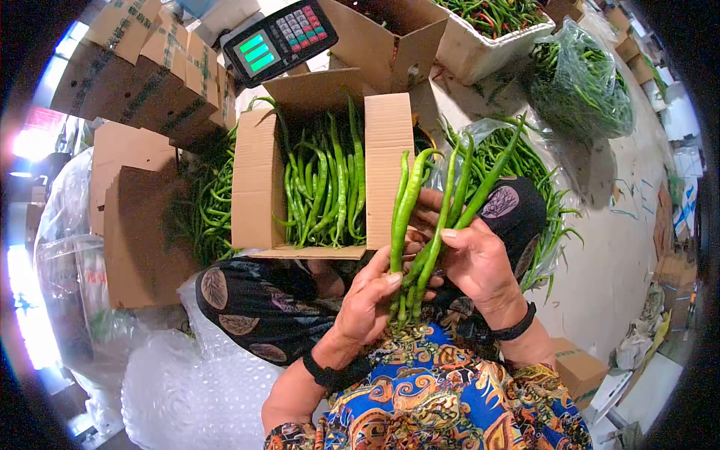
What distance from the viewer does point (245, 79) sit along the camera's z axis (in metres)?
0.403

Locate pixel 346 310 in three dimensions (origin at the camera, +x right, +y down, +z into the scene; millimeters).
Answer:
(-17, 95, 256)

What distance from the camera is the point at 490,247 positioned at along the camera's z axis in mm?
201

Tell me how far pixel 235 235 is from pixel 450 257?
0.376 metres

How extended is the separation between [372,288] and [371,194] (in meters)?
0.188

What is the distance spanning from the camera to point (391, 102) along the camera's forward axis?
37.7cm

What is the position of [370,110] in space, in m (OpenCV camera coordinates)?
(0.017, -0.220, 0.390)

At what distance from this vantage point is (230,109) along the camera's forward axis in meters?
0.691

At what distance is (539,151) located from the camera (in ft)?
1.988

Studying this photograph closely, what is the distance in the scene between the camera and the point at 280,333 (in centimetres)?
34.5

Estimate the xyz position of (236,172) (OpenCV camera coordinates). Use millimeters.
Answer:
(-246, -112, 398)

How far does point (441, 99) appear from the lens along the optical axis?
66.1 cm

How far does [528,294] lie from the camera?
64.0 centimetres

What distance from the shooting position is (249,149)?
0.401 metres
